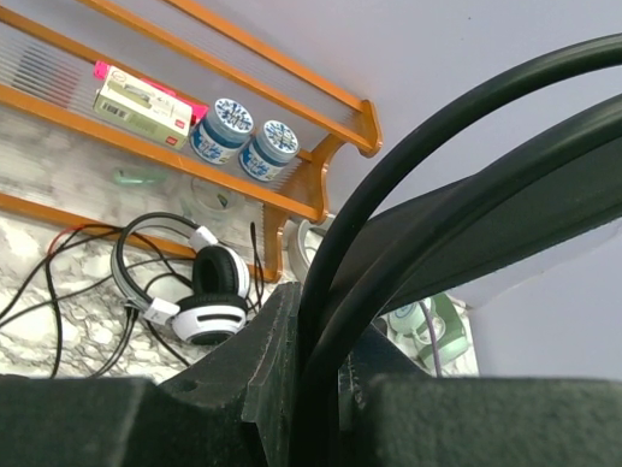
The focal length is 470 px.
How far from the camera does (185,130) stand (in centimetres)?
62.7

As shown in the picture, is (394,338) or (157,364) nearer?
(157,364)

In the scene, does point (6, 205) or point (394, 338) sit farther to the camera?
point (394, 338)

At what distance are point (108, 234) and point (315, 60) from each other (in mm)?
391

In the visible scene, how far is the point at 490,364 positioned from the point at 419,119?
2.163 ft

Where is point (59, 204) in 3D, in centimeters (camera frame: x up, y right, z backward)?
(4.1, -34.9, -67.3)

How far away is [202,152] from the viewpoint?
657 mm

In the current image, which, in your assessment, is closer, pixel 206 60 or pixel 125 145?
pixel 206 60

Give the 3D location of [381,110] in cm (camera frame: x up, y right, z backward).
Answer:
(20.2, 11.7, -76.7)

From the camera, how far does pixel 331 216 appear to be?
3.202 feet

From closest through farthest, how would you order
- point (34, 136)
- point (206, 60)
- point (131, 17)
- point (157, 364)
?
point (131, 17) < point (206, 60) < point (157, 364) < point (34, 136)

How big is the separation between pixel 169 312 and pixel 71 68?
1.107ft

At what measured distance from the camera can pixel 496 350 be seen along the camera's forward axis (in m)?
1.118

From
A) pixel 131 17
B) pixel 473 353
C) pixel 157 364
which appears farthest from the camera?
pixel 473 353

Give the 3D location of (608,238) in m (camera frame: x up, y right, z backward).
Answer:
(-0.012, 0.652, -0.990)

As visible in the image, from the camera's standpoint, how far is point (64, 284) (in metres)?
0.624

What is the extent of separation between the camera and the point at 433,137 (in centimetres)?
9.8

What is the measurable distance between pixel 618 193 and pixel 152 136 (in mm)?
602

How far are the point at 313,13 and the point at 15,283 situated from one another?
518 mm

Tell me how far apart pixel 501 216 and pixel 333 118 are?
0.668 m

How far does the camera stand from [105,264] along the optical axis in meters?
0.672

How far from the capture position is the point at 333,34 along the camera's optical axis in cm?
67.3

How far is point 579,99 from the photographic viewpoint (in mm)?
763
